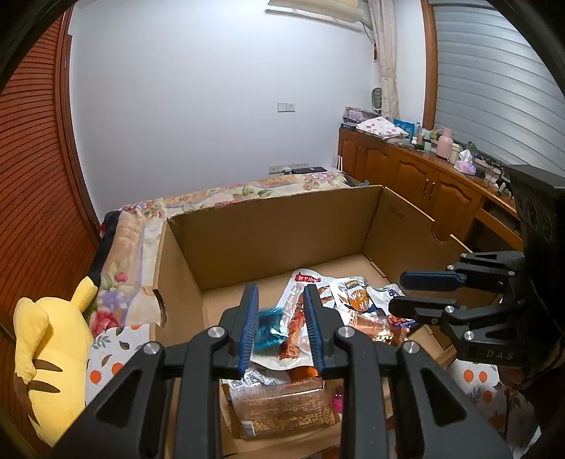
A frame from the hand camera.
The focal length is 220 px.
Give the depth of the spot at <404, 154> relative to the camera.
I'd say 1323 millimeters.
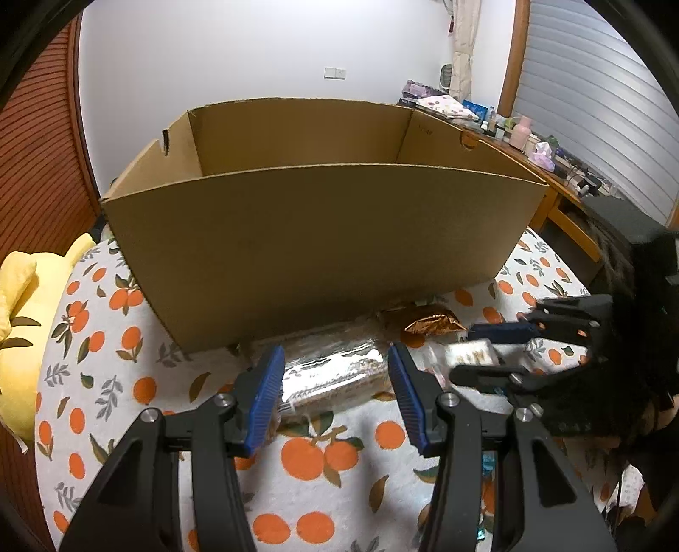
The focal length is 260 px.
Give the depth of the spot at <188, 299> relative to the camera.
I'd say 120 millimeters.
